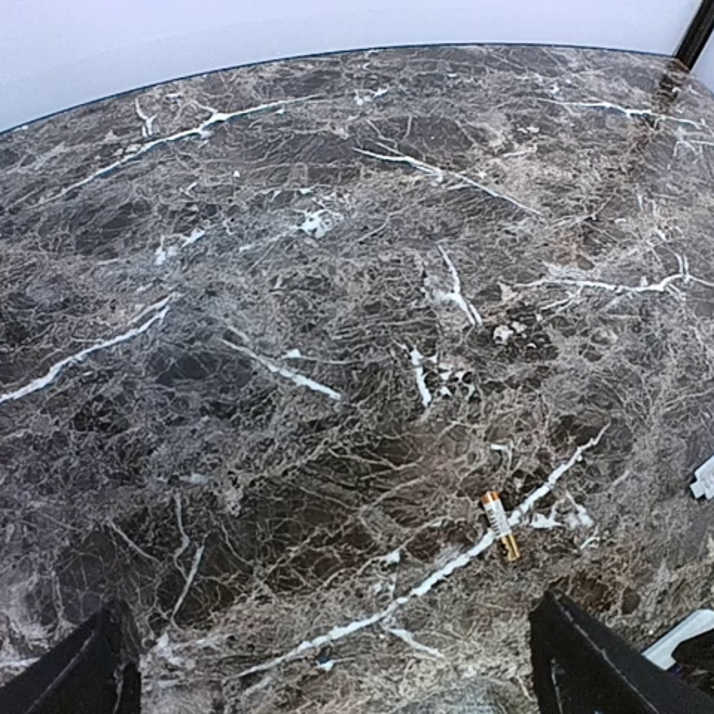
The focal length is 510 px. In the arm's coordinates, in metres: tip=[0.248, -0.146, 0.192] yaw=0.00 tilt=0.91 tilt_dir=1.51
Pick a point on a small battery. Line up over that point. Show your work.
Small battery: pixel (491, 502)
Spot straight below the gripper: (310, 616)
Gap right in the image ~ 0.106 m
Gap up in the image ~ 0.061 m
Image right, in the arm's axes = (cos(yaw), sin(yaw)) = (cos(0.00), sin(0.00)) = (1.000, 0.000)
Image up, in the arm's axes = (-sin(yaw), cos(yaw)) = (0.000, 1.000)
Move = gap right * image right + gap up * image up = 0.106 * (1.000, 0.000) + 0.061 * (0.000, 1.000) = (0.106, 0.061) m
Target = tip + move = (0.248, -0.146) + (0.106, 0.061) = (0.354, -0.085) m
Distance to move = sqrt(0.106**2 + 0.061**2) = 0.122 m
Lined up before moving (within 0.02 m)? 0.122 >= 0.02, so no
